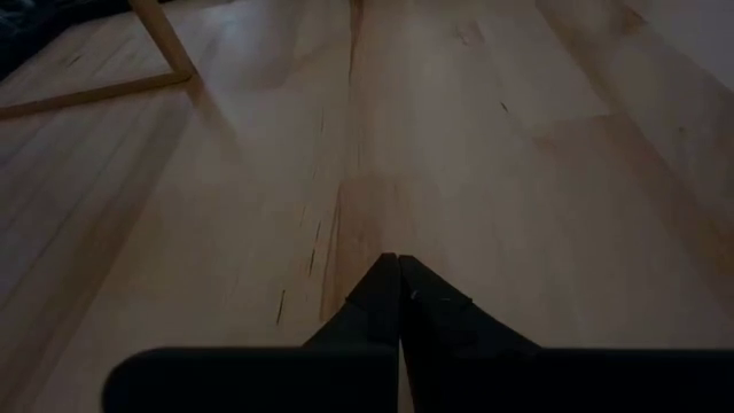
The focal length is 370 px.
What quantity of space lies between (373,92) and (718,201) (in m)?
0.172

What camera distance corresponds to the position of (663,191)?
14.1 cm

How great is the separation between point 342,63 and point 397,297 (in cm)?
22.3

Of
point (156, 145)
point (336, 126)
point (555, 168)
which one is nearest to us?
point (555, 168)

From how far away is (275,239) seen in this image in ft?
0.541

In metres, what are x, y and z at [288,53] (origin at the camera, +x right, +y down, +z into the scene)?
(-0.064, -0.124, 0.292)

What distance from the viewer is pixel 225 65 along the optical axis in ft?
0.989

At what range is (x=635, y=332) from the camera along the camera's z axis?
11.1 centimetres

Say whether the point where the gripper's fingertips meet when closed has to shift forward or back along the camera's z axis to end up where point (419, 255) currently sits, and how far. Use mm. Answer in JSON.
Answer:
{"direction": "forward", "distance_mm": 35}

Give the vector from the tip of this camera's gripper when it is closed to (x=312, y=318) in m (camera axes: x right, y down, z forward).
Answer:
(-0.031, 0.020, 0.026)

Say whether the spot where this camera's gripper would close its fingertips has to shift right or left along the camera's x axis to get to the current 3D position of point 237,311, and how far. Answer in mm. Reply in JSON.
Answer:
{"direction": "left", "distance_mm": 61}

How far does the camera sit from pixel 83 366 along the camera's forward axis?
14.1 centimetres

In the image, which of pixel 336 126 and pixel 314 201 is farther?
pixel 336 126

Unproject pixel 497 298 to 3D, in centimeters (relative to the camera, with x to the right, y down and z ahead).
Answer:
(4.4, 3.0, 12.7)

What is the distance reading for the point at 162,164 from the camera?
0.224 m

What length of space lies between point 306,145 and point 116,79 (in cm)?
23.5

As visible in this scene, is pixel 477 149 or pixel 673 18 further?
pixel 673 18

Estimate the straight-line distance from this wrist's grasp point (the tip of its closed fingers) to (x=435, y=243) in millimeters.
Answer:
40

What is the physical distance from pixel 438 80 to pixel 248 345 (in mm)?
178

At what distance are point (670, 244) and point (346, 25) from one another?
27.2cm

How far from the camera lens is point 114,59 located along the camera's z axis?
366 mm

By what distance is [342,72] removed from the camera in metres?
0.254

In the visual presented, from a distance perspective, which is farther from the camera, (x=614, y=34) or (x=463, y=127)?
(x=614, y=34)

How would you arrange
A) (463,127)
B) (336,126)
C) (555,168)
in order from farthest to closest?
(336,126), (463,127), (555,168)

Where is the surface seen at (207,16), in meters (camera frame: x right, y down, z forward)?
(-0.176, -0.209, 0.397)

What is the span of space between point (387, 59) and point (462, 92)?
0.070 m

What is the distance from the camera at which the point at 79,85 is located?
33.2cm
